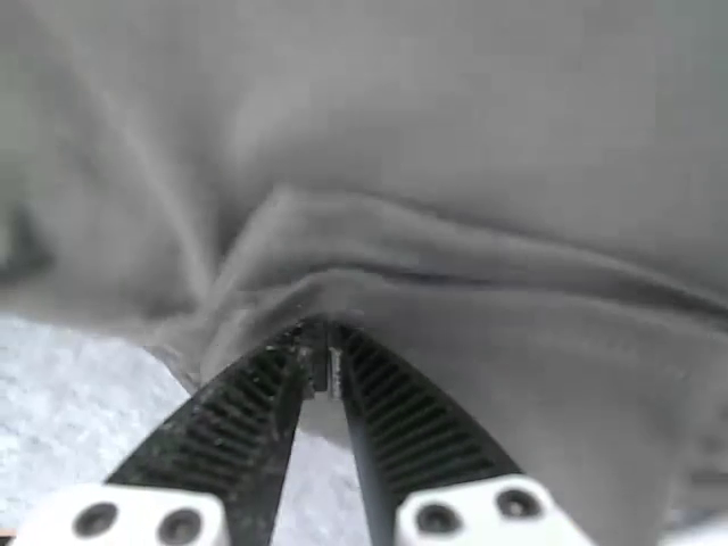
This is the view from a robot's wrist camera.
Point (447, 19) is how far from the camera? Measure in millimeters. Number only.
93
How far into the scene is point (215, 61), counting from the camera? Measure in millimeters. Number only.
104
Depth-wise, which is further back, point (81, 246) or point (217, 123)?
point (81, 246)
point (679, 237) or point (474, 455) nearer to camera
point (474, 455)
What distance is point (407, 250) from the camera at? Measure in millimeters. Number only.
118
